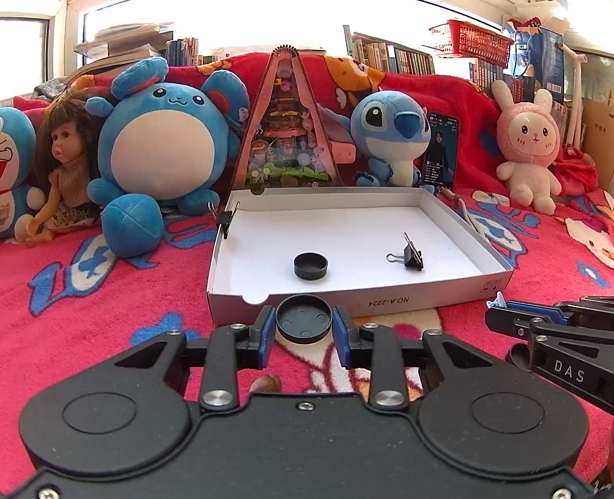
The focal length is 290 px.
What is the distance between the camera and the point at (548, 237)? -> 39.5cm
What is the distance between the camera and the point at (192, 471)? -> 3.7cm
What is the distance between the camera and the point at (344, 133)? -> 46.6cm
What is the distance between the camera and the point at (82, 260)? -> 29.1cm
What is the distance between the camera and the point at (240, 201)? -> 41.4cm
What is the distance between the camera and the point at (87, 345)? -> 19.2cm
